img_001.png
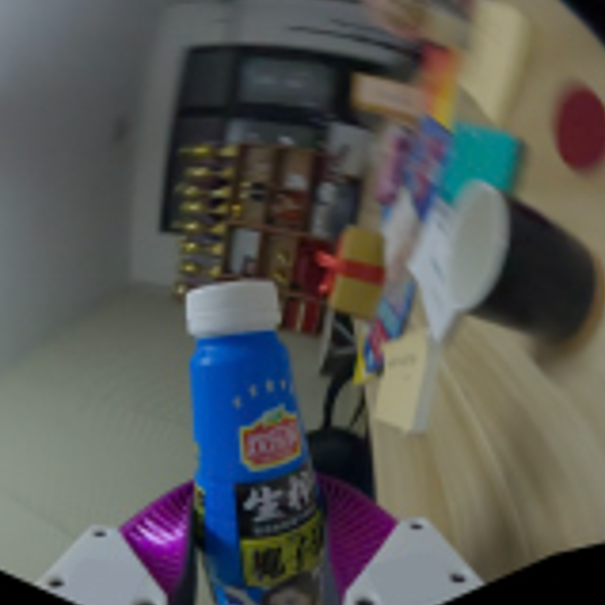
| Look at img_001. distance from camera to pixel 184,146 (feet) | 10 |
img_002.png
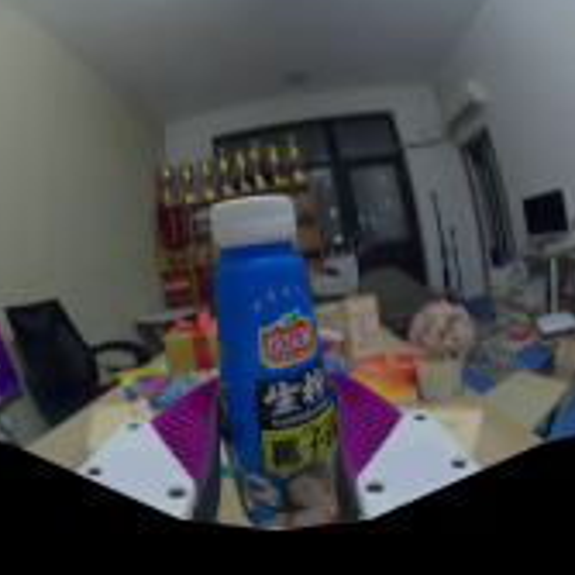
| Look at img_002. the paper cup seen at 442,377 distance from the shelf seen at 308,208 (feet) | 9 |
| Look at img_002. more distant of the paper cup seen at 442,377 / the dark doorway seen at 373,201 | dark doorway |
